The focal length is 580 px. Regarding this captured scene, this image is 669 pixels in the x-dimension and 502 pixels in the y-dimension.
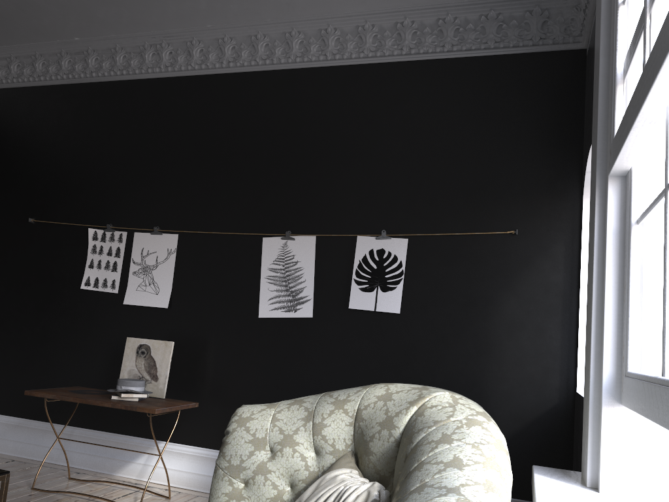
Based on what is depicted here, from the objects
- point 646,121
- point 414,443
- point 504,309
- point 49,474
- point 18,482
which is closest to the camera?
point 646,121

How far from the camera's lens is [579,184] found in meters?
4.08

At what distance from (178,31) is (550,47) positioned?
10.4 ft

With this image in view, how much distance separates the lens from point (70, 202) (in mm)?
5448

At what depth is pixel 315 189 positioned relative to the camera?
4.69 metres

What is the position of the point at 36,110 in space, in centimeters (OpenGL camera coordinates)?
(-296, 151, -575)

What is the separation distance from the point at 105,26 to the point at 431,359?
4.12 meters

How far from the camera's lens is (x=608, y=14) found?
2.01m

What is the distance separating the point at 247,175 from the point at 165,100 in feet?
3.78

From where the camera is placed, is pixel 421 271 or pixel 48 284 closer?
pixel 421 271

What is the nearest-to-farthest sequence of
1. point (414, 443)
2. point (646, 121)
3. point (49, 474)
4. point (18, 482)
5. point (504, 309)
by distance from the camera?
point (646, 121), point (414, 443), point (504, 309), point (18, 482), point (49, 474)

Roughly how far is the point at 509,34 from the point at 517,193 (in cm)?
121

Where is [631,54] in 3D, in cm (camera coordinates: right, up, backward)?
(87, 61, -169)

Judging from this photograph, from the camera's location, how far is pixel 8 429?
5.27 meters

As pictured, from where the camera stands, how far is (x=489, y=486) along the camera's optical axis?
1.51 meters

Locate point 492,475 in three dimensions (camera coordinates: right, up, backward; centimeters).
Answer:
(43, -58, -159)

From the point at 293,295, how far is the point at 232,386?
0.89 m

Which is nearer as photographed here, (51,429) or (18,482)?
(18,482)

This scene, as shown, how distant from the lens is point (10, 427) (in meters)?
5.26

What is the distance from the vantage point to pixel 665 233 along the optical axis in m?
1.37

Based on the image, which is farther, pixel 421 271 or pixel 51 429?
pixel 51 429

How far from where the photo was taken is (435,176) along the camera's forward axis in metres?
4.41

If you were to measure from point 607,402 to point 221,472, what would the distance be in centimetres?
165
